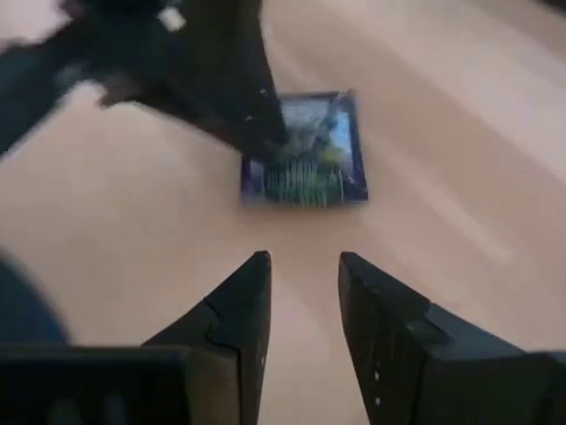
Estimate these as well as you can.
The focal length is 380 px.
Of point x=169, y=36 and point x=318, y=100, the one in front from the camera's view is point x=169, y=36.
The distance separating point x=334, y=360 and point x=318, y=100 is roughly 5.6 in.
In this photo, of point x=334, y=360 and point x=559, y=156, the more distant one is point x=559, y=156.
